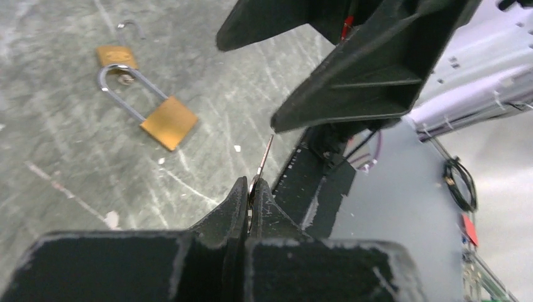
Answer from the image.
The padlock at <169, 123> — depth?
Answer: That's 31.7 centimeters.
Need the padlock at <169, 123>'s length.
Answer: Probably 11.9 centimeters.
